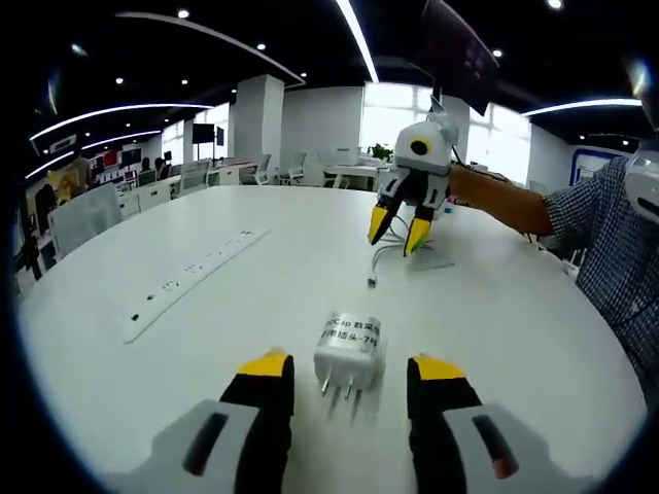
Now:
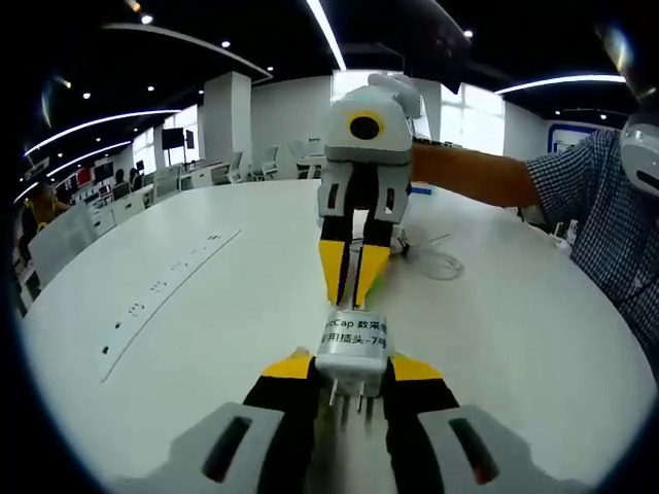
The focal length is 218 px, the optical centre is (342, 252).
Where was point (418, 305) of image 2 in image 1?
[428, 307]
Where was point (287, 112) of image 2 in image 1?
[318, 120]
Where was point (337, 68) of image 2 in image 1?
[369, 80]
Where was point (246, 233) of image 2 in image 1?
[278, 232]
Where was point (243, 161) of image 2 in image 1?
[271, 163]
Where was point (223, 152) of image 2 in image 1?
[252, 153]
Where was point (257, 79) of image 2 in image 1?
[291, 84]
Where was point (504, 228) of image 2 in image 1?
[515, 250]
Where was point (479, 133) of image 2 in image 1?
[505, 154]
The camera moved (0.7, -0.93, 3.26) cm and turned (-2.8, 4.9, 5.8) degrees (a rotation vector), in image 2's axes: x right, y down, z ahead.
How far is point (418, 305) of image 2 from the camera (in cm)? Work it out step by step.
In image 1: (428, 307)
Lens distortion: too large to triangulate
Estimated depth ≈ 18.2 cm
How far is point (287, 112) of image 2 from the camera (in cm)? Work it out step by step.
In image 1: (318, 120)
Lens distortion: too large to triangulate
Estimated depth ≈ 398.6 cm
